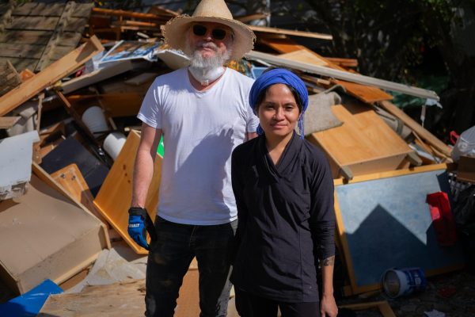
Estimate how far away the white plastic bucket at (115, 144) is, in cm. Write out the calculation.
Edges: (121, 132), (109, 155)
Real size ≈ 27.3 cm
Size in pixels = √((121 - 109)² + (155 - 132)²) = 26 px
Focal length ≈ 550 px
Depth = focal length × real size / size in pixels = 550 × 27.3 / 26 = 577.5 cm
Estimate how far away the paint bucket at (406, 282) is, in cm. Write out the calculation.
Edges: (382, 285), (425, 278)
Real size ≈ 33.2 cm
Size in pixels = √((425 - 382)² + (285 - 278)²) = 44 px
Depth = focal length × real size / size in pixels = 550 × 33.2 / 44 = 415.0 cm
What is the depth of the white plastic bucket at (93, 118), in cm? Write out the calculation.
Edges: (90, 106), (99, 134)
Real size ≈ 32.2 cm
Size in pixels = √((99 - 90)² + (134 - 106)²) = 29 px
Depth = focal length × real size / size in pixels = 550 × 32.2 / 29 = 610.7 cm
